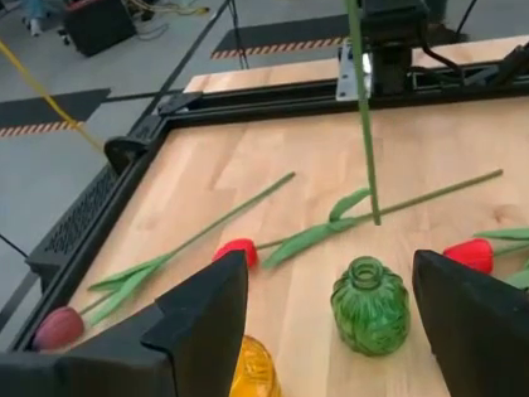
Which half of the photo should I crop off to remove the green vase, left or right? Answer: right
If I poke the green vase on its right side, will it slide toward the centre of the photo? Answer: yes
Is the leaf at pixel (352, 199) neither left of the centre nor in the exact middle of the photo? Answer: yes
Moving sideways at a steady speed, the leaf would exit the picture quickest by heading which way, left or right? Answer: right
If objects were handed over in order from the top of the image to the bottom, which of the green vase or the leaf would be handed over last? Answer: the green vase
